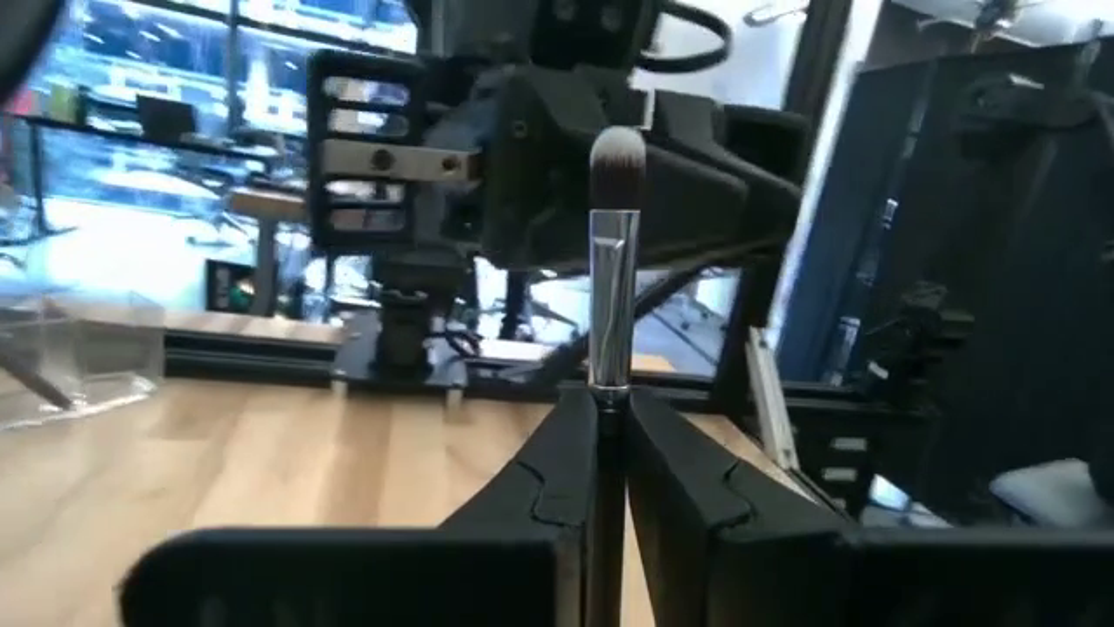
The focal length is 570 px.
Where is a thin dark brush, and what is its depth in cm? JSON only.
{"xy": [617, 159], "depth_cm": 9.5}
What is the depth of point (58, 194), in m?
3.422
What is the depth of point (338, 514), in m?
0.366
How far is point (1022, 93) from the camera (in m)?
0.573
